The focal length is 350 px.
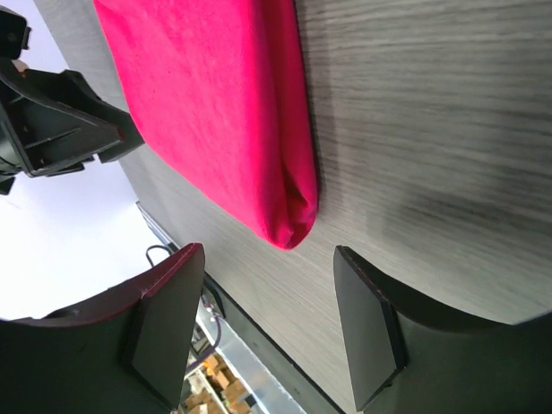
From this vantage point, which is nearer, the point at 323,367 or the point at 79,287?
the point at 323,367

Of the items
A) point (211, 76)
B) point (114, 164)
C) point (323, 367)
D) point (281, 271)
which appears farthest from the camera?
point (114, 164)

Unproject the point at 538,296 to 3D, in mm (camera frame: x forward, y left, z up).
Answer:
(104, -78, -27)

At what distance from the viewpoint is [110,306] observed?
76 mm

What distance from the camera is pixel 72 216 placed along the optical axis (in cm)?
77.3

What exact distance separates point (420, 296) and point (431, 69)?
0.061 meters

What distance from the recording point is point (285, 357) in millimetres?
406

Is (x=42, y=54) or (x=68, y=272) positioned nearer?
(x=42, y=54)

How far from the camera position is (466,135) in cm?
9.7

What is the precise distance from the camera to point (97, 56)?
0.406 meters

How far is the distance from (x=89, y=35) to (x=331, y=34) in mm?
375

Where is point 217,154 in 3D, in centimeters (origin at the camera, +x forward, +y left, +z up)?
(18.8, 3.2, 2.8)

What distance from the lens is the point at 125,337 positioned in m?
0.070

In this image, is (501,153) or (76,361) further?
(501,153)

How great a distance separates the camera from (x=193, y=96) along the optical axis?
18.4cm

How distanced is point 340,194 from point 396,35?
7.5 cm

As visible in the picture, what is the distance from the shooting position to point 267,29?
124 mm

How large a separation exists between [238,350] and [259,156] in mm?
604

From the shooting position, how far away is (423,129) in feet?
0.352

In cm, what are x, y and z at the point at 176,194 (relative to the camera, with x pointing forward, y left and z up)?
(43.7, 12.4, 1.6)

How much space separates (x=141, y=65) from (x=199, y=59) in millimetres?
94

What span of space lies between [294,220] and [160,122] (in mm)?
139

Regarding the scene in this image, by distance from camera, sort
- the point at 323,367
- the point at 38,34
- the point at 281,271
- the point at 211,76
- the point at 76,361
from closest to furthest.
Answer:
the point at 76,361 < the point at 211,76 < the point at 281,271 < the point at 323,367 < the point at 38,34
